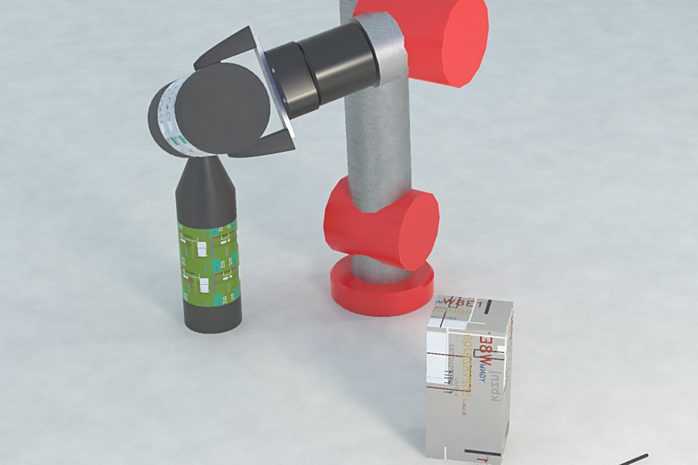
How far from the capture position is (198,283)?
6.168 ft

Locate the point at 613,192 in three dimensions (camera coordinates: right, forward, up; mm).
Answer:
(410, 2293, 63)

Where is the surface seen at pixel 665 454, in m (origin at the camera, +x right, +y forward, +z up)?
(0.353, 1.649, -0.248)

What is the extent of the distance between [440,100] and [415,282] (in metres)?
0.777

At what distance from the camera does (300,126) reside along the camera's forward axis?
8.413 feet

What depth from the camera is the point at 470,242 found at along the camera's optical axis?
214.1 centimetres

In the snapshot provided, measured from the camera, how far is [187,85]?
141.7 centimetres

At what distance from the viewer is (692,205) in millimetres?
2243

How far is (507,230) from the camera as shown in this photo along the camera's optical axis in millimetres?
2175

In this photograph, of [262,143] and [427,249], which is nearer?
[262,143]

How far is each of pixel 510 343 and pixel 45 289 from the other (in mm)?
722

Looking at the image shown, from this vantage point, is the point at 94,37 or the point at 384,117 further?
the point at 94,37

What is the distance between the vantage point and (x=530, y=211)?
2.233 m

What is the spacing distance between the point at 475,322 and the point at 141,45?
157.3 cm

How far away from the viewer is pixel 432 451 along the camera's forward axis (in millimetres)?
1644

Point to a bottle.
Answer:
(209, 246)

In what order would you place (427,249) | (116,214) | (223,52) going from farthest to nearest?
1. (116,214)
2. (427,249)
3. (223,52)

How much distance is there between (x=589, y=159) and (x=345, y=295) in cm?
64.3
